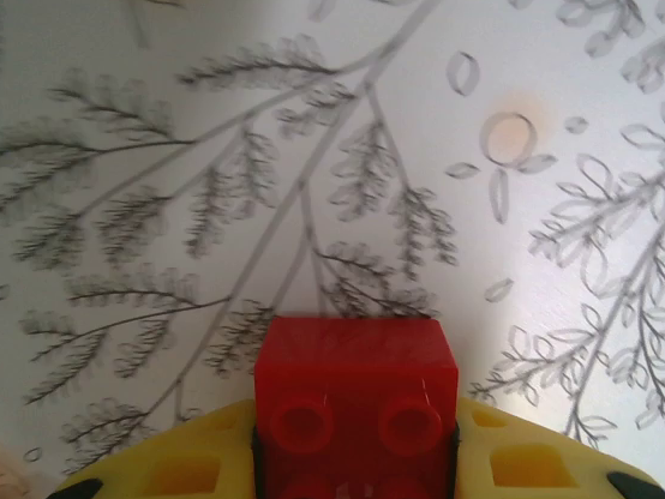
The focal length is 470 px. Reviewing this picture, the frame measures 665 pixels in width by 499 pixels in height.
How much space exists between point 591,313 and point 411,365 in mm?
40

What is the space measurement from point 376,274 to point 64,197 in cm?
6.1

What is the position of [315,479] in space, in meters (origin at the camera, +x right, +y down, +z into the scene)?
(-0.003, 0.038, 0.076)

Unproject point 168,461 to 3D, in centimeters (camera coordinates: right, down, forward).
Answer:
(-2.5, 3.2, 7.0)

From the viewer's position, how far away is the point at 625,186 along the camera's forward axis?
0.081 meters

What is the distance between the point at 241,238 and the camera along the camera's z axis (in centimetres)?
8.8

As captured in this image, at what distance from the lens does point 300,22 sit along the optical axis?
0.079 meters

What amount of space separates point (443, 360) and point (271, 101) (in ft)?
0.173

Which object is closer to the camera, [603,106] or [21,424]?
[603,106]

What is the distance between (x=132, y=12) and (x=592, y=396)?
11.1cm

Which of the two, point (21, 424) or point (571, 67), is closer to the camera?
point (571, 67)

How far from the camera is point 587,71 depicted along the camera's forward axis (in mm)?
77

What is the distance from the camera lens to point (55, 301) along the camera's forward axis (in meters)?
0.094

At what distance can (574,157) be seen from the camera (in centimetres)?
8.1

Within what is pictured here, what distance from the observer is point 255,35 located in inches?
3.13

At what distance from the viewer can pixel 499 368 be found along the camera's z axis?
0.300 feet
